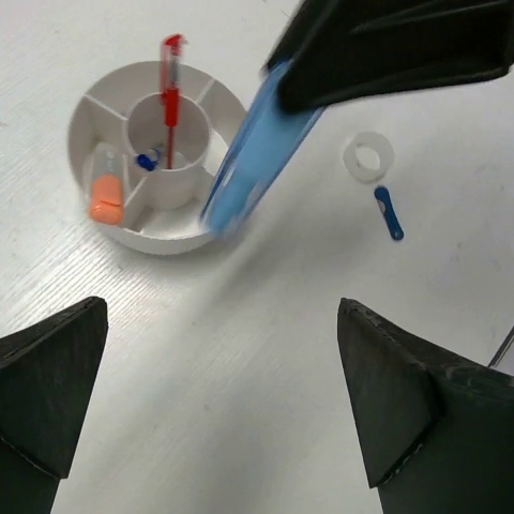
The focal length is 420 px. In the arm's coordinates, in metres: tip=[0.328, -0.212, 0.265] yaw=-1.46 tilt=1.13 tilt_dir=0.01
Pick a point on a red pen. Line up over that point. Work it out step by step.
Red pen: at (169, 102)
Where the gripper would land: (171, 340)
Gap right in the image ≈ -0.017 m
Gap up in the image ≈ 0.162 m
Image right, in the arm's axes = (cos(yaw), sin(yaw)) = (cos(-1.46), sin(-1.46)) = (0.111, -0.994)
Image up, in the arm's axes = (-sin(yaw), cos(yaw)) = (0.994, 0.111)
Move = gap right · image right + gap up · image up = -0.017 · (0.111, -0.994) + 0.162 · (0.994, 0.111) = (0.159, 0.035) m
Goal = tip + move = (0.328, -0.212) + (0.159, 0.035) = (0.487, -0.177) m
Distance to move = √(0.159² + 0.035²) = 0.163 m
Lined up before moving (within 0.02 m)? 0.163 ≥ 0.02, so no
